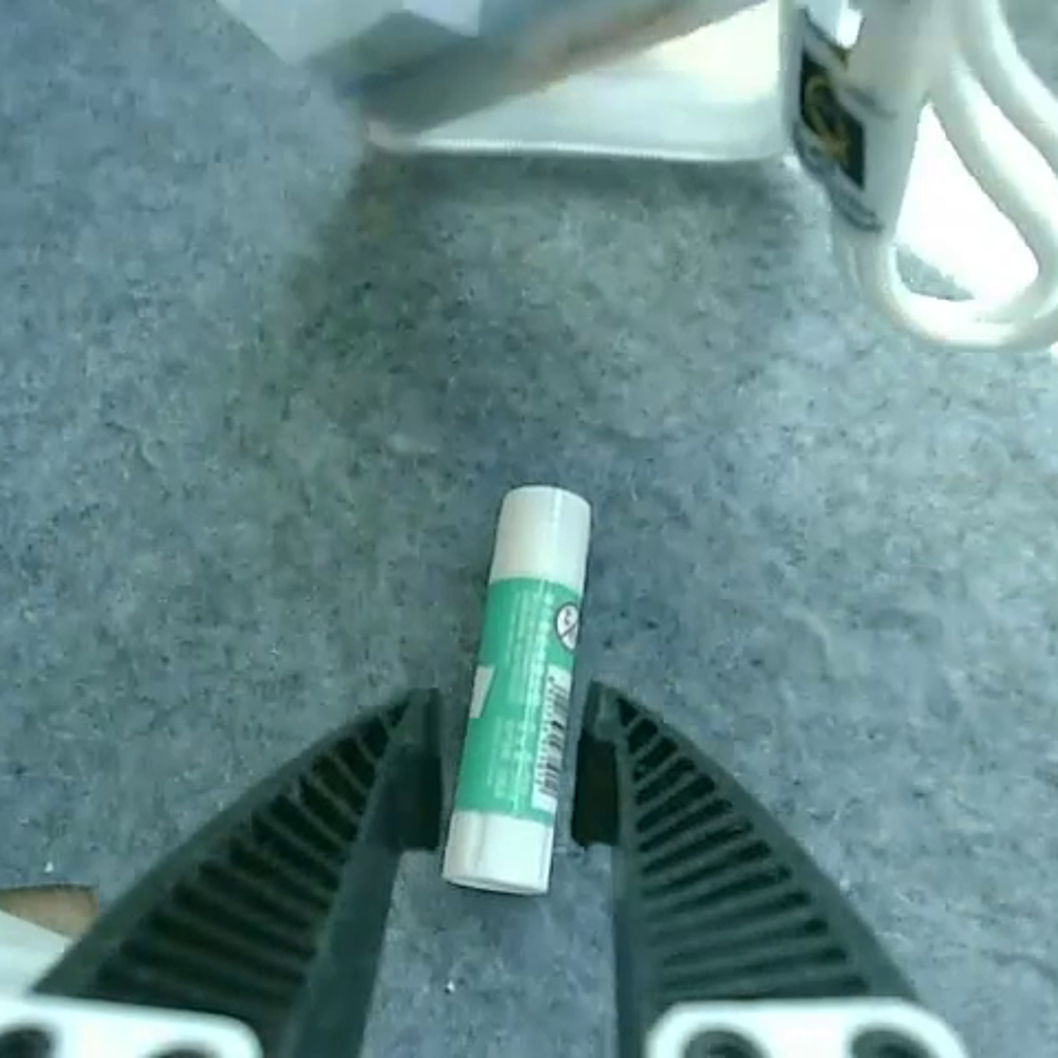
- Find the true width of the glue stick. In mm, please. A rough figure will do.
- 20 millimetres, roughly.
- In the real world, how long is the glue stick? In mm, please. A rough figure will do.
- 81 millimetres end to end.
